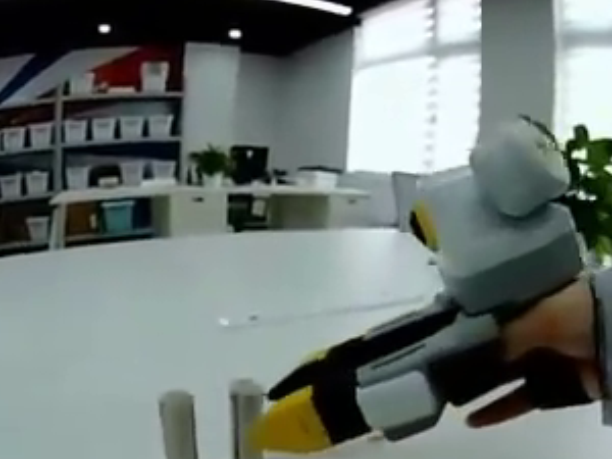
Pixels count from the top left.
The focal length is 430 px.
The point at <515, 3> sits two hundred sixty centimetres from the camera.
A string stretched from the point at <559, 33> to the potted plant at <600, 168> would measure two hundred thirty-two centimetres.
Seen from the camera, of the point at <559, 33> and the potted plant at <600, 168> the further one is the point at <559, 33>.
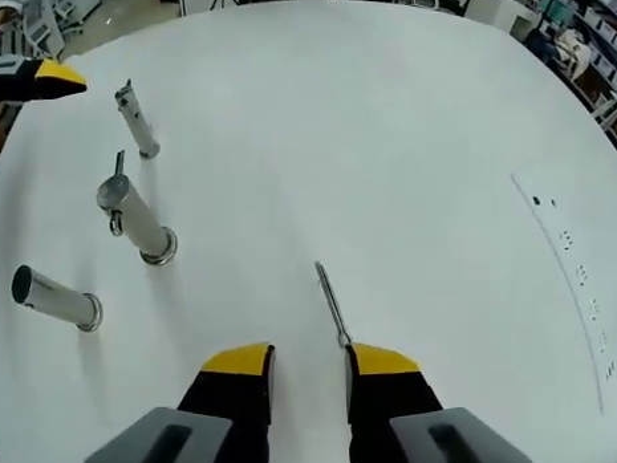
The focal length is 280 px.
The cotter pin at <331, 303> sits sixteen centimetres from the camera.
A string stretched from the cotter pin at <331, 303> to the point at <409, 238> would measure seven centimetres.
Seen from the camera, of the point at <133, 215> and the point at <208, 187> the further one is the point at <208, 187>.
